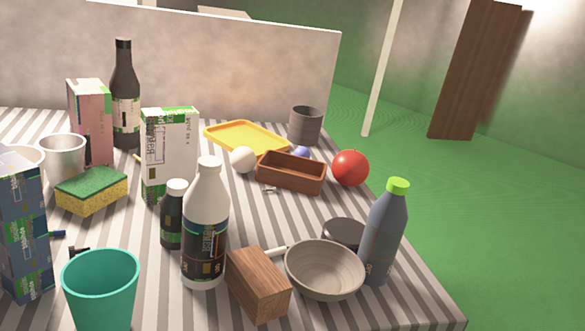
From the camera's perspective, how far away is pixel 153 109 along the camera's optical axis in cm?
67.2

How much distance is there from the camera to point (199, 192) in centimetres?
51.1

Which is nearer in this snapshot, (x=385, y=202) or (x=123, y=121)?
(x=385, y=202)

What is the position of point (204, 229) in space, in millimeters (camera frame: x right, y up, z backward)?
(-112, -82, -523)

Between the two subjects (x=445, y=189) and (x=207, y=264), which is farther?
(x=445, y=189)

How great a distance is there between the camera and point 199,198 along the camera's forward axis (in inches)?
20.09

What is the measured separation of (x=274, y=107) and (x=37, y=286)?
78.3 centimetres

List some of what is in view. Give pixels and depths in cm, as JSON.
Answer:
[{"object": "block", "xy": [257, 284], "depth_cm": 52.7}, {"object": "bolt", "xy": [76, 251], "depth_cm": 58.1}, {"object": "bottle", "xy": [383, 232], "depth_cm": 58.6}, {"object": "cup", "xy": [101, 280], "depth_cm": 49.0}]

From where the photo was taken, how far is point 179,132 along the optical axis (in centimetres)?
68.8

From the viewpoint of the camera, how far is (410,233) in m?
1.906

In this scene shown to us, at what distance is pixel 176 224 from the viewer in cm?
61.1

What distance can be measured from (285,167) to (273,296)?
438 mm

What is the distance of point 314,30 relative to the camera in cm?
109.7

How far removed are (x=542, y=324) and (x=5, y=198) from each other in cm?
171.5

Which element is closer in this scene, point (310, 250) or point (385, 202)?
point (385, 202)

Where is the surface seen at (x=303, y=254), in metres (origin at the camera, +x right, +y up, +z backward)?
(0.017, -0.140, -0.643)

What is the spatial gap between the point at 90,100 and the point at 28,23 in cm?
35.8

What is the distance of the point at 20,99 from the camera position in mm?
1008
